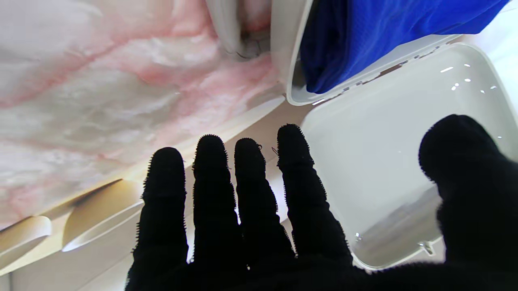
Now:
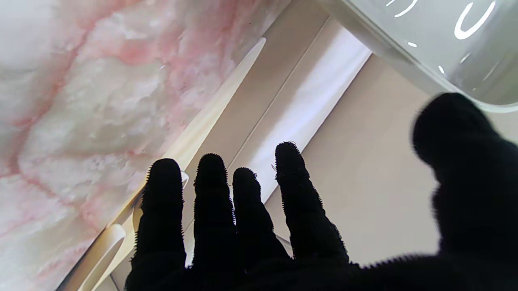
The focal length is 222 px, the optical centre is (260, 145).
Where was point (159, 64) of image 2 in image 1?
[174, 90]
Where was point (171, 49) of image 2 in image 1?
[194, 81]
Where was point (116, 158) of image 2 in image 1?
[82, 157]
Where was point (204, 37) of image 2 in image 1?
[230, 81]
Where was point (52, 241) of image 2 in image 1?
out of view
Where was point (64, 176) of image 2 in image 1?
[12, 161]
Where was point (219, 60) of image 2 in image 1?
[234, 102]
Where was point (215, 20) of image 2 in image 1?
[247, 70]
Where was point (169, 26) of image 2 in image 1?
[202, 63]
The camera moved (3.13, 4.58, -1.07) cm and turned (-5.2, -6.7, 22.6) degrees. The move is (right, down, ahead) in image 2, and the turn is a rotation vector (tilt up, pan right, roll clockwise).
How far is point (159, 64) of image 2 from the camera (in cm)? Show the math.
Match in image 1: (174, 90)
Lens distortion: small
Without the rotation = (174, 90) rotated by (5.2, 6.7, -22.6) degrees = (183, 103)
Shift in y = 103 - 64 = 39 px
Pixels from centre = 103 - 145 = -42 px
Depth = (focal length * move down - pixels from centre * move ahead) / shift = (222 * 4.58 - (-42) * (-1.07)) / 39 = (1016.76 - 44.94) / 39 = 971.82 / 39 = 24.9 cm
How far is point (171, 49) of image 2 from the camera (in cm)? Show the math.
Match in image 1: (194, 81)
Lens distortion: small
Without the rotation = (194, 81) rotated by (5.2, 6.7, -22.6) degrees = (197, 87)
Shift in y = 87 - 49 = 38 px
Pixels from centre = 87 - 145 = -58 px
Depth = (focal length * move down - pixels from centre * move ahead) / shift = (222 * 4.58 - (-58) * (-1.07)) / 38 = (1016.76 - 62.06) / 38 = 954.7 / 38 = 25.1 cm
